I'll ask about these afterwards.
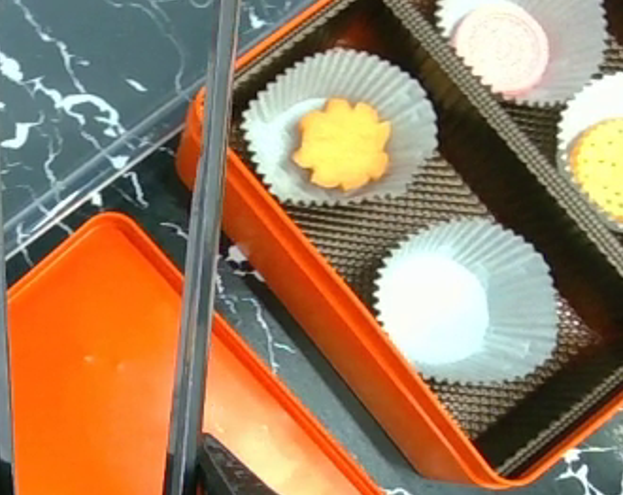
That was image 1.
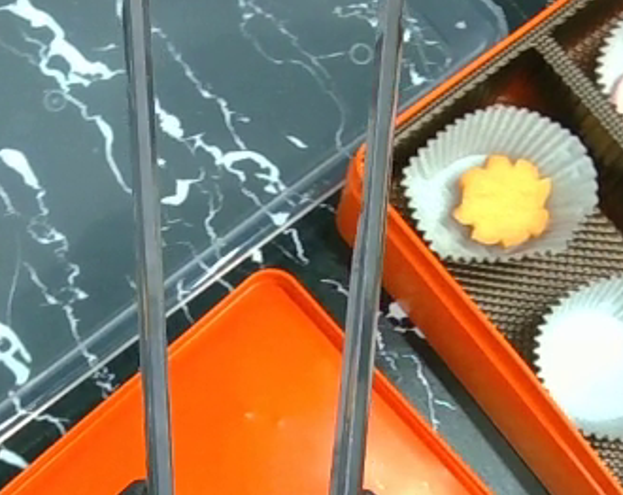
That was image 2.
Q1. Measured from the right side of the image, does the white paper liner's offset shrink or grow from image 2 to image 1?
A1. grow

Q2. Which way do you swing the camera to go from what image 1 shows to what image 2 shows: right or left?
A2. left

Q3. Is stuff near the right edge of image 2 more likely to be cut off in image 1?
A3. no

